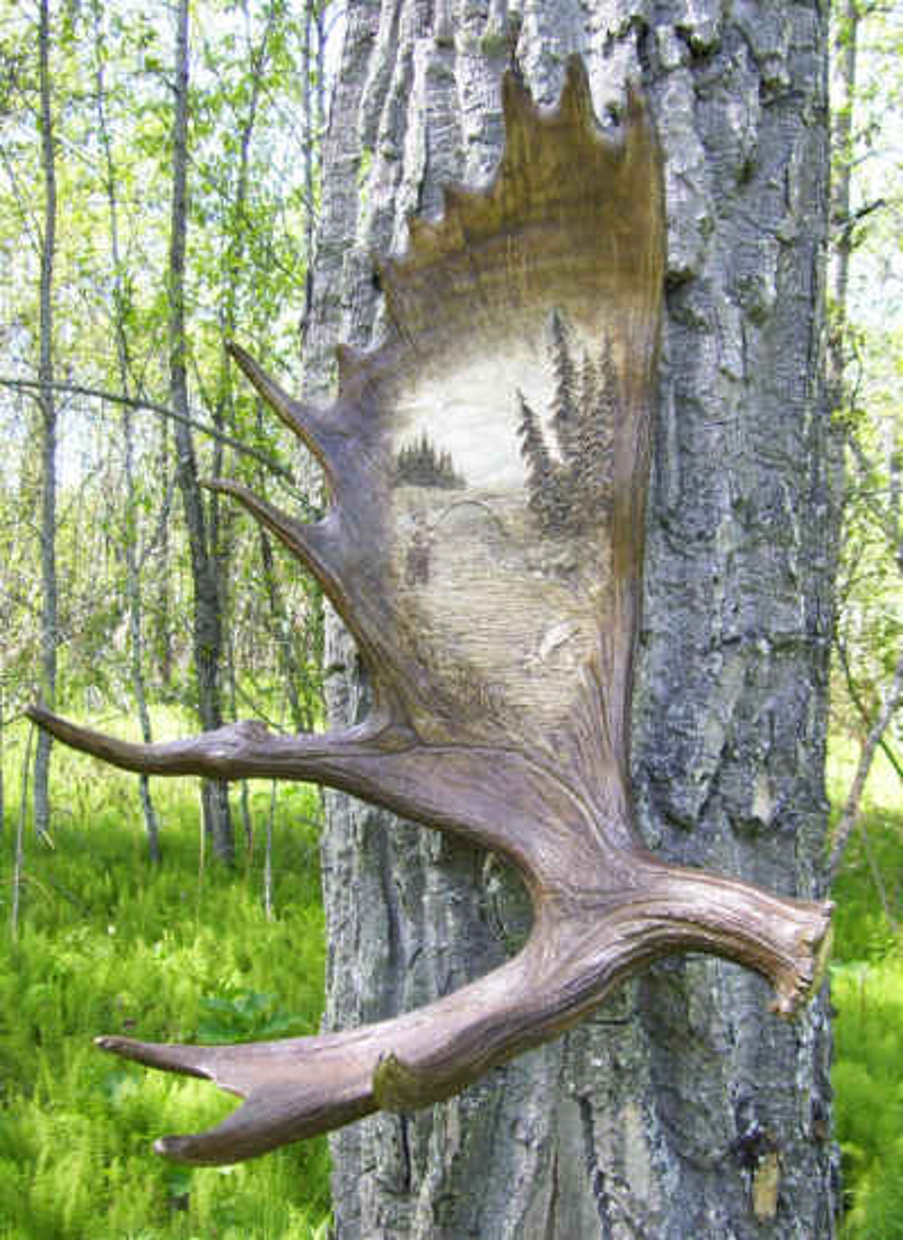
**Question:** What's the biggest dimension of the carved moose antler @ (493, 622)? Report lengths in inches. Spell it out.
**Answer:** thirty-one inches

